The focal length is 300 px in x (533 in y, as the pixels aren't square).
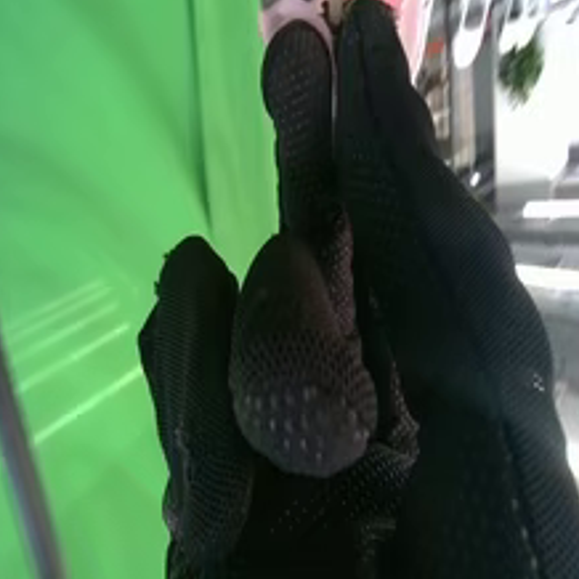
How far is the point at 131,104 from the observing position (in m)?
1.06

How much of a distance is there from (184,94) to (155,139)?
0.535 feet

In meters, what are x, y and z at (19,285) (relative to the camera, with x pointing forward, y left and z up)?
(0.896, 0.805, 0.007)

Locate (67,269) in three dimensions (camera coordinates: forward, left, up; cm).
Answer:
(96.6, 71.5, 3.6)

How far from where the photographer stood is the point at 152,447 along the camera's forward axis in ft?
3.83

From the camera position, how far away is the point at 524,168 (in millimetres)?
3851

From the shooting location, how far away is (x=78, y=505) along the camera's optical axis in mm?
1030

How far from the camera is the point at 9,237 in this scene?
872 millimetres

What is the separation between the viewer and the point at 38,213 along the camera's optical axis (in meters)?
0.91

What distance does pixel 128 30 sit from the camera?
1041 mm

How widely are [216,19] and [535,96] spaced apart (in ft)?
14.04

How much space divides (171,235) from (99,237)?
0.792 ft

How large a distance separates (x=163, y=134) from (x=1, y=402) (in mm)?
994

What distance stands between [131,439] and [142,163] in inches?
22.73

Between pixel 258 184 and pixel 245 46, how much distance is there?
0.34m

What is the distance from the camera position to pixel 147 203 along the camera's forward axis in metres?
1.11

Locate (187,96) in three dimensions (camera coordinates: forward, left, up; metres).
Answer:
(1.194, 0.408, 0.433)

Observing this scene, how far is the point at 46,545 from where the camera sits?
27.3cm
